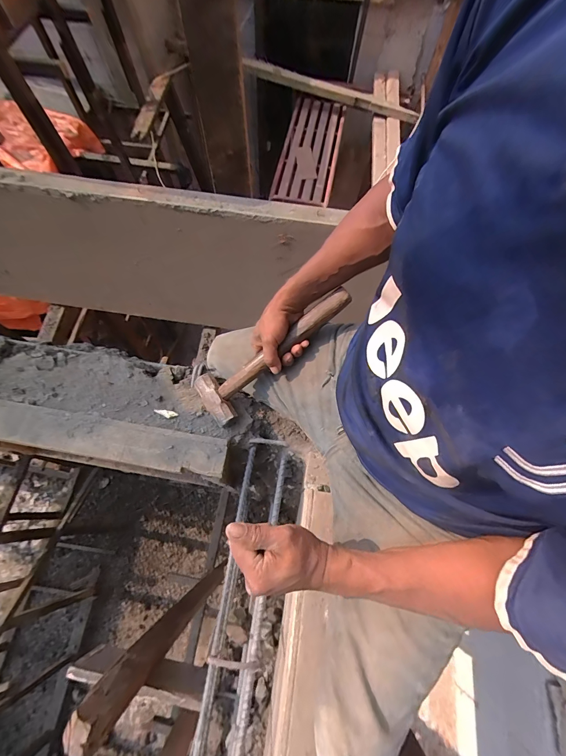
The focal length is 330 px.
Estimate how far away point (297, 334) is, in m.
0.55
